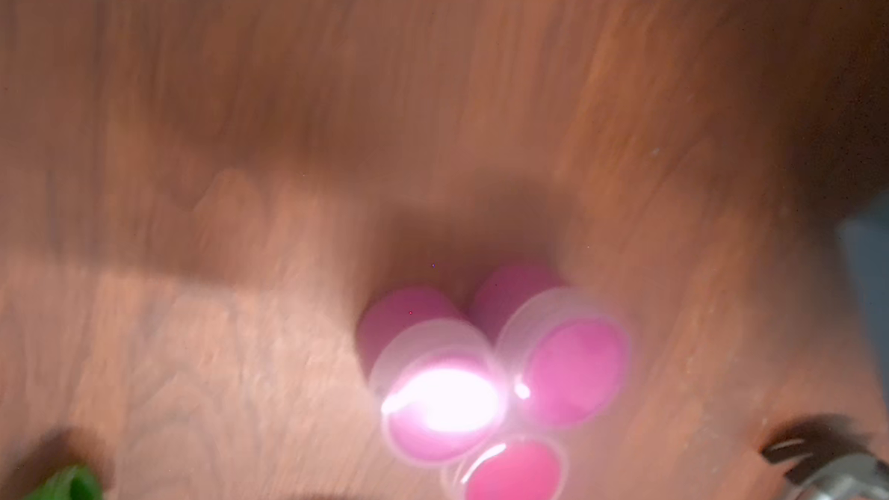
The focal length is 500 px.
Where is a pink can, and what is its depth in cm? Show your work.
Location: (560, 343)
Edge pixels: (503, 366), (603, 312)
Span in the image = sqrt((603 - 503)^2 + (366 - 312)^2) = 114 px
Physical span ≈ 2.9 cm
Distance = focal length * physical span / span in the image = 500 * 2.9 / 114 = 12.7 cm
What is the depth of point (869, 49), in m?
0.154
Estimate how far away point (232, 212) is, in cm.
12.6
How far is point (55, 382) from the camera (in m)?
0.130
